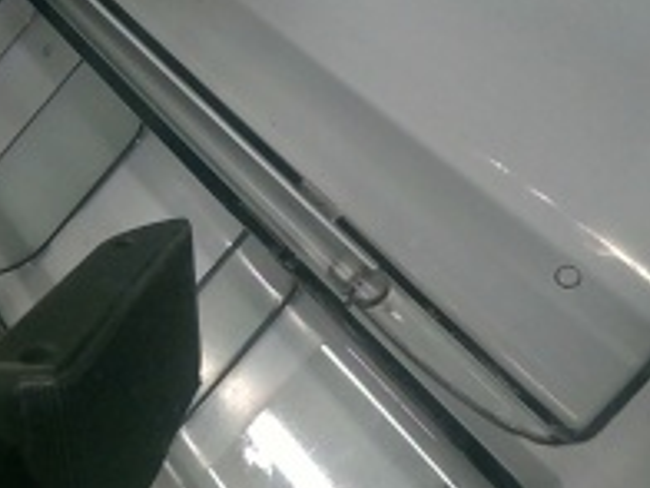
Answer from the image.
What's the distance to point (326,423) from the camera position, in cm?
13.1
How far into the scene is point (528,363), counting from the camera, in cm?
11.9
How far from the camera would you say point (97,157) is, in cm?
17.3
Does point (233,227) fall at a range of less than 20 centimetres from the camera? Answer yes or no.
yes
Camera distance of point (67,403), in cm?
6.3
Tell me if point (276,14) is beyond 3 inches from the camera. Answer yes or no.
yes
